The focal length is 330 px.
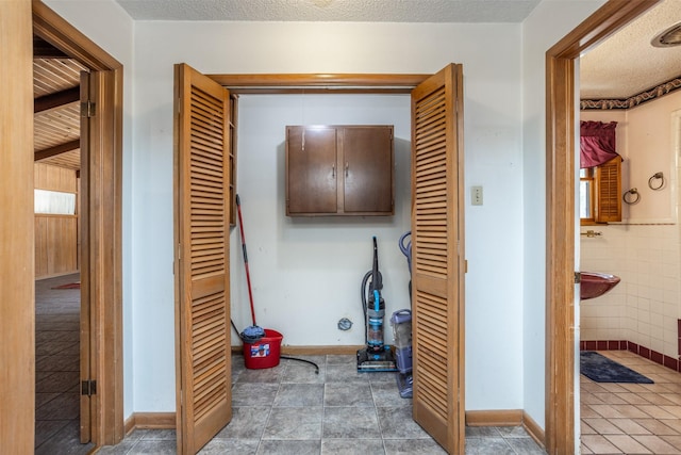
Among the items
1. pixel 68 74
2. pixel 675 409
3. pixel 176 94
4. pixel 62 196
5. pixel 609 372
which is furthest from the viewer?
pixel 62 196

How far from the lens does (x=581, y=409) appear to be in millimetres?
2172

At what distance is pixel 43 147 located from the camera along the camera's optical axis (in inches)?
249

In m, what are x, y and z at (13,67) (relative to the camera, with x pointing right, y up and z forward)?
(-1.11, 0.54, 1.11)

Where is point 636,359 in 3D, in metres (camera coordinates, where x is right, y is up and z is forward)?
(2.64, -1.18, 2.92)

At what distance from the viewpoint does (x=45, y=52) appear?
6.51 ft

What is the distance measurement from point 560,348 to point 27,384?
7.53ft

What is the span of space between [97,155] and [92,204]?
27cm

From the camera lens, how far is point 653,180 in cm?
288

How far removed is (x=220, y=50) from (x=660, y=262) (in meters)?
3.84

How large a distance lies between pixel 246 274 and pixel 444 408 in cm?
202

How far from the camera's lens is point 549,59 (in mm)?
1705

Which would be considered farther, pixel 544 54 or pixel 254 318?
pixel 254 318

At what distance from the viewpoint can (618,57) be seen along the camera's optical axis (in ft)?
7.77

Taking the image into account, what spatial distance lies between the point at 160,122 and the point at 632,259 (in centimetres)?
405

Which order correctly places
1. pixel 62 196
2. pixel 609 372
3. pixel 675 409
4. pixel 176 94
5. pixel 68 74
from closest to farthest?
pixel 176 94
pixel 675 409
pixel 609 372
pixel 68 74
pixel 62 196

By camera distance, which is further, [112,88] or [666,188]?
[666,188]

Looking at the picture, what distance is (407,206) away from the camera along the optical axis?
3100 mm

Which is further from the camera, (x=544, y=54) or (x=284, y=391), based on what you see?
(x=284, y=391)

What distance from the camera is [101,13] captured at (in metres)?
1.69

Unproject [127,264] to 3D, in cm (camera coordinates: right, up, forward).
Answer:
(-124, -22, 191)

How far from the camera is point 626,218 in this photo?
3.09 metres

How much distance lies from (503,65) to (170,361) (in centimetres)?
267
